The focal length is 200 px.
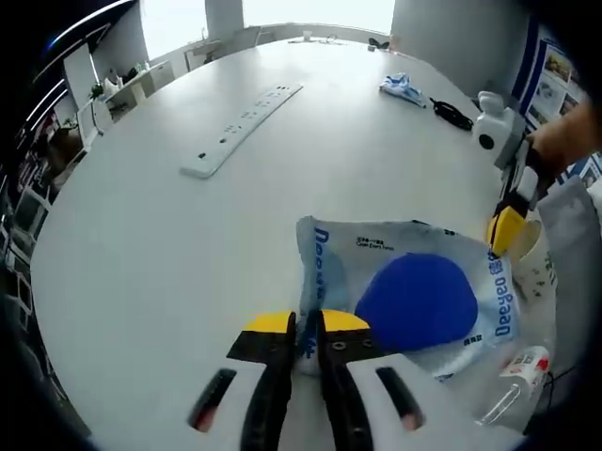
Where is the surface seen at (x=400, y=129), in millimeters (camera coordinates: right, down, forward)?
(147, -148, 259)

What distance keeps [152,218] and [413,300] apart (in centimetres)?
25.3

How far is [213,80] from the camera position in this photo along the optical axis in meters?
0.408

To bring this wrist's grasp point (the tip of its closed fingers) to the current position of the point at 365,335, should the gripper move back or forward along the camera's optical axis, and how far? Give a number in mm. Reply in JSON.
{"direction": "back", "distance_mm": 46}

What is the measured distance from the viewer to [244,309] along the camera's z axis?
0.419 feet

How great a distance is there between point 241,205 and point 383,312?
0.484 feet

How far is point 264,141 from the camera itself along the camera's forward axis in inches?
8.93

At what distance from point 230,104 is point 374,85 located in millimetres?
333

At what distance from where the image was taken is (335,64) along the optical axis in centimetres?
47.8

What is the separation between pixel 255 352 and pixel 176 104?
1.699 ft

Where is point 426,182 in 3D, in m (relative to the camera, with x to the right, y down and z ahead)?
(0.141, -0.048, 0.198)

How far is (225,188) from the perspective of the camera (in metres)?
0.186

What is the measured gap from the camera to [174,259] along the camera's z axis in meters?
0.144

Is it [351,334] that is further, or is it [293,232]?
[293,232]

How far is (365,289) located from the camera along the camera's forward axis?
0.125m

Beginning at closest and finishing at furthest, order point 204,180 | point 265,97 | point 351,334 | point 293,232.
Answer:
point 351,334, point 293,232, point 204,180, point 265,97

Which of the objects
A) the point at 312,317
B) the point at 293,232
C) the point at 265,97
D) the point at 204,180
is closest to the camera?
the point at 312,317

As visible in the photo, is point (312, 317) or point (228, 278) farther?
point (228, 278)

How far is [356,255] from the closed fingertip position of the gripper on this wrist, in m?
0.050

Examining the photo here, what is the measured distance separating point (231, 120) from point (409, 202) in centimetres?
27.1

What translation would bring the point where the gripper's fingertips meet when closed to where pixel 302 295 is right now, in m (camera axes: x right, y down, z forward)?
(0.000, -0.002, 0.003)

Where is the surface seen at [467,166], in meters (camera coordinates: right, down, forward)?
(0.254, -0.090, 0.226)

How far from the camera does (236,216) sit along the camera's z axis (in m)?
0.169

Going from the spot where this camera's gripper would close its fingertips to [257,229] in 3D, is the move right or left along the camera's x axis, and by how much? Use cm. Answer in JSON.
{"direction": "left", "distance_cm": 3.9}

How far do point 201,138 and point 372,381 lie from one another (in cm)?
31.1

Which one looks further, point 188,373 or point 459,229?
point 459,229

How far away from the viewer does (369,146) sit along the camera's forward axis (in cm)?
22.7
